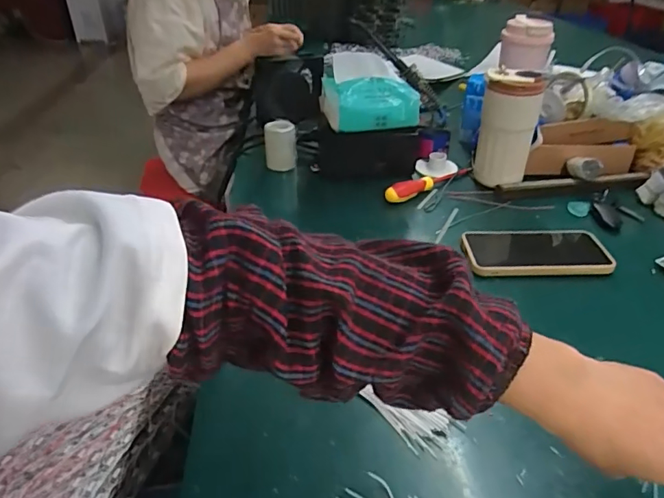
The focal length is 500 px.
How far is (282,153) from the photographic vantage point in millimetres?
735

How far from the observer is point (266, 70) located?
897 millimetres

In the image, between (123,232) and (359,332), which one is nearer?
(123,232)

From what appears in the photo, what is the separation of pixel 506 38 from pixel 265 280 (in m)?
0.740

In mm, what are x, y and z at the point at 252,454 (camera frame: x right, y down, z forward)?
(-58, 151, 369)

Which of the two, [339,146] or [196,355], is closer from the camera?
[196,355]

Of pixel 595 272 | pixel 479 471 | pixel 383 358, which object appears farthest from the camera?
pixel 595 272

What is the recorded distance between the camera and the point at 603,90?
0.744 m

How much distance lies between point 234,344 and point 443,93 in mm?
995

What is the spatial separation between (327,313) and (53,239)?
0.133m

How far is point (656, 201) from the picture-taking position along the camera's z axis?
66.6 centimetres

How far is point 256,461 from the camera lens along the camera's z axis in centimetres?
36.5

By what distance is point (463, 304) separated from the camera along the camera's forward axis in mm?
258

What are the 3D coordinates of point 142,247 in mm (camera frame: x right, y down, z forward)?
(-87, -1, 235)

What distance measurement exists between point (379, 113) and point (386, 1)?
2.913 ft

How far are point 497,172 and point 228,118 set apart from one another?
791 mm

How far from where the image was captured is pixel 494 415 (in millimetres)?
400

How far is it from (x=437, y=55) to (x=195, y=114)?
686mm

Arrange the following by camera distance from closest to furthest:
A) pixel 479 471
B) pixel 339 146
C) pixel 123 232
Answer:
pixel 123 232 < pixel 479 471 < pixel 339 146

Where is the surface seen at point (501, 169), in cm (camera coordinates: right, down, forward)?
(24.3, -11.3, 69.8)

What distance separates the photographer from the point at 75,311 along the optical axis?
8.66 inches

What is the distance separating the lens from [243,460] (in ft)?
1.194

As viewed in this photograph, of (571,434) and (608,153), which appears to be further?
(608,153)
